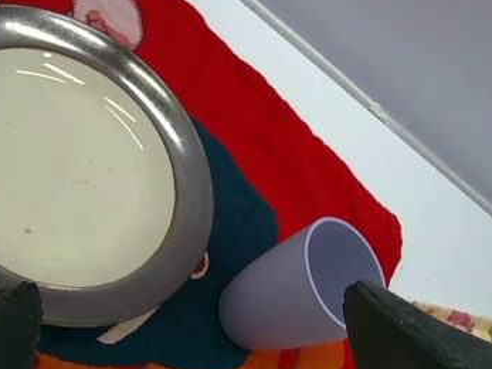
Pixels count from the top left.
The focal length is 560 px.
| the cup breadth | 2.8 inches |
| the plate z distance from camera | 16.5 inches |
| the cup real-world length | 4.6 inches |
